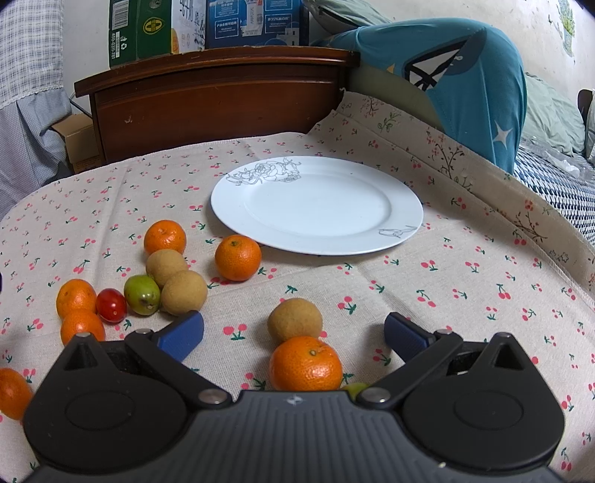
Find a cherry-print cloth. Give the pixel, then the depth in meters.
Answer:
(464, 297), 0.167 meters

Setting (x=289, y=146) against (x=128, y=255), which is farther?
(x=289, y=146)

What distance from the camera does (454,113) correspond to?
22.7 centimetres

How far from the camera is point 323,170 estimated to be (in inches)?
12.73

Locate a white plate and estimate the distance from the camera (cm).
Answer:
(405, 211), 24.1 cm

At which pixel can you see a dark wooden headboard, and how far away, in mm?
(215, 97), 389 mm

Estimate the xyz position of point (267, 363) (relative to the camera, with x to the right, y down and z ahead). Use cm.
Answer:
(-1.3, 5.9, 13.3)

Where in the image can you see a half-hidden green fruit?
(353, 388)

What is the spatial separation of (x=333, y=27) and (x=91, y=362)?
655 mm

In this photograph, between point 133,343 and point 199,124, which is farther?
point 199,124

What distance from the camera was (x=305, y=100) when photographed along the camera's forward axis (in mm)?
429

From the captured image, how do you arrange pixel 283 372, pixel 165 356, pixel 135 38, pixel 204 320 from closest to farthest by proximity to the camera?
pixel 165 356 < pixel 283 372 < pixel 204 320 < pixel 135 38

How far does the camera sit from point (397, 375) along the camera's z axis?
0.210ft

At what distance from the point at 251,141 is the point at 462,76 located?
1.052 ft

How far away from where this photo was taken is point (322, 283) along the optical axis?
17.7 centimetres

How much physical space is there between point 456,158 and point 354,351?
228mm

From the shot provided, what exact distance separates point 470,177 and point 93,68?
0.987m

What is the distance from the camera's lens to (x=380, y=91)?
1.142 ft

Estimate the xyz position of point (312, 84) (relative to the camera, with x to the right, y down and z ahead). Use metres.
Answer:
(0.032, -0.282, 0.413)

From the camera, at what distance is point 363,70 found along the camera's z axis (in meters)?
0.383

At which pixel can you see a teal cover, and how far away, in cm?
(468,74), 19.4 cm

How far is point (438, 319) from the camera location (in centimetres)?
15.3
